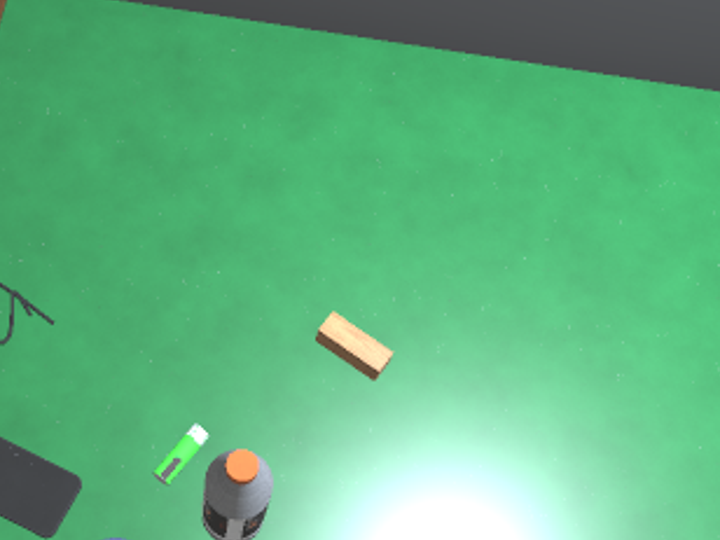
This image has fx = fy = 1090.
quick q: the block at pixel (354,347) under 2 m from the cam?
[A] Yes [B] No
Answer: [A]
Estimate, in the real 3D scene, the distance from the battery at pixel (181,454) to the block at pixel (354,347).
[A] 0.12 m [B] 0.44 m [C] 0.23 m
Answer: [C]
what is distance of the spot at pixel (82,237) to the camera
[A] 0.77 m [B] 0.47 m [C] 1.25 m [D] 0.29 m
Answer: [C]
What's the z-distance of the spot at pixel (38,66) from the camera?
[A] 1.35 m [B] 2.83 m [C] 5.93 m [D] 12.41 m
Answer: [A]
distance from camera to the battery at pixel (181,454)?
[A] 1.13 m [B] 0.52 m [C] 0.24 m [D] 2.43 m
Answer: [A]
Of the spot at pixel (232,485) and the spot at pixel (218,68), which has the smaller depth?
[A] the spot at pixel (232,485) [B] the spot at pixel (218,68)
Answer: [A]
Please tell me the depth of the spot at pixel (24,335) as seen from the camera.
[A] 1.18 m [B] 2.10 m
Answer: [A]
